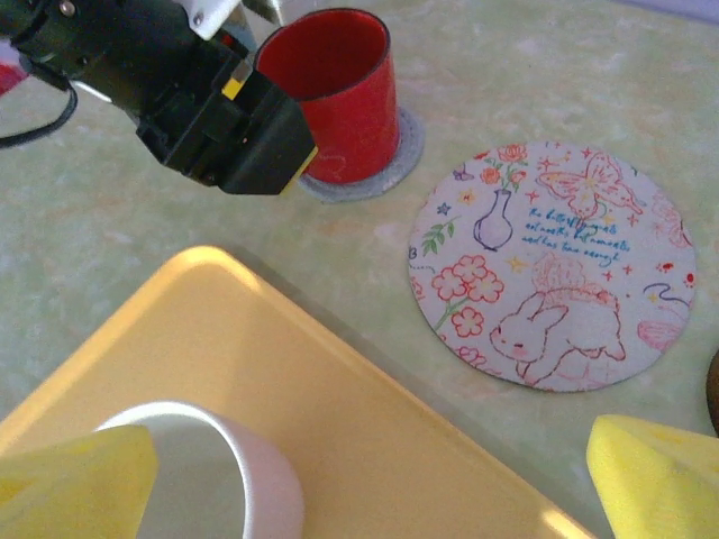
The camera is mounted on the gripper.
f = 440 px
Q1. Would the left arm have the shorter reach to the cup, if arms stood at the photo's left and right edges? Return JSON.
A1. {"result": "yes"}

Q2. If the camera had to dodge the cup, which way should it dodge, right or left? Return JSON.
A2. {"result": "right"}

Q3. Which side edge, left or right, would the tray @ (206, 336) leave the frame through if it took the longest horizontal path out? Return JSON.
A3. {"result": "right"}

